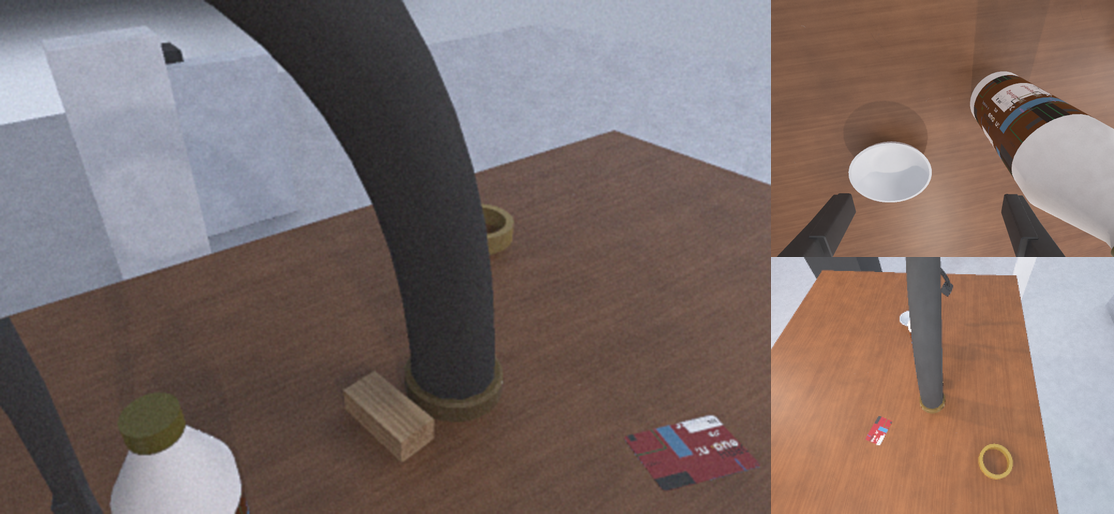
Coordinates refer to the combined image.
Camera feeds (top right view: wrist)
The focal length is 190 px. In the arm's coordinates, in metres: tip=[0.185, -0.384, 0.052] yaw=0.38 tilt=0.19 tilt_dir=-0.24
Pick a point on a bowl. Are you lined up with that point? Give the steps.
Bowl: at (890, 172)
Going straight down, the gripper lands at: (919, 116)
Error right in the image ≈ -0.043 m
Error up in the image ≈ -0.076 m
Image right, in the arm's axes = (cos(yaw), sin(yaw)) = (cos(0.38), sin(0.38)) = (0.929, 0.371)
Image up, in the arm's axes = (-sin(yaw), cos(yaw)) = (-0.371, 0.929)
Move = error right * image right + error up * image up = -0.043 * (0.929, 0.371) + (-0.076) * (-0.371, 0.929) = (-0.012, -0.087) m
New position = tip + move = (0.185, -0.384) + (-0.012, -0.087) = (0.173, -0.471) m
Distance to move = sqrt((-0.012)^2 + (-0.087)^2) = 0.088 m
Lined up (within 0.02 m)? 0.088 >= 0.02, so no
